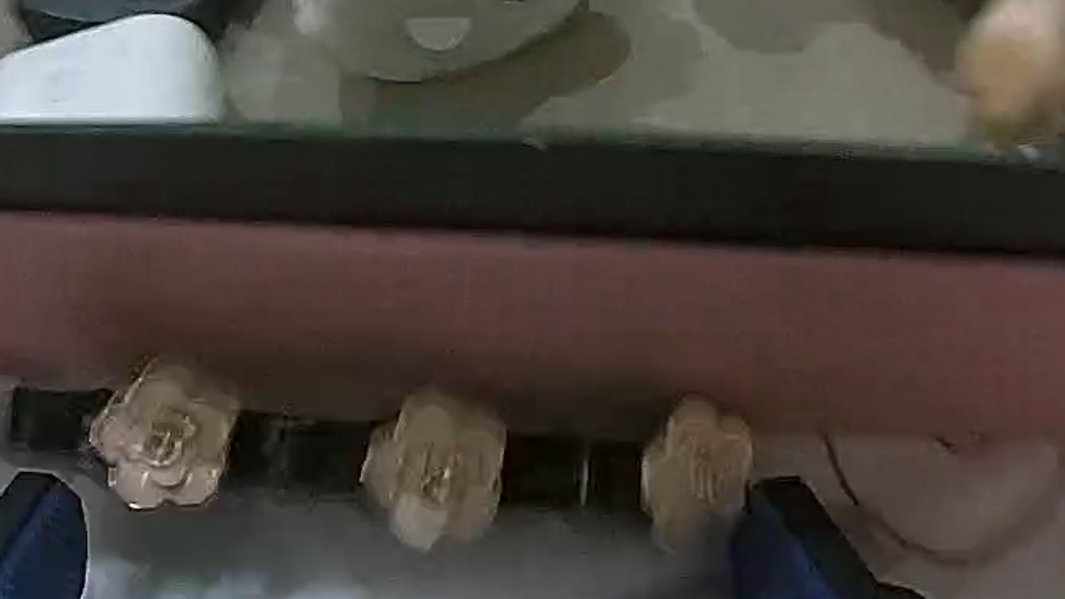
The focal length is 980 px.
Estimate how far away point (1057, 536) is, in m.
0.103
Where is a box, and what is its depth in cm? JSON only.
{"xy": [582, 305], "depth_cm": 9.3}
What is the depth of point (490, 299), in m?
0.094
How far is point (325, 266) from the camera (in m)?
0.093
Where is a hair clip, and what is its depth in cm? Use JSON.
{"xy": [407, 456], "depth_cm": 10.8}
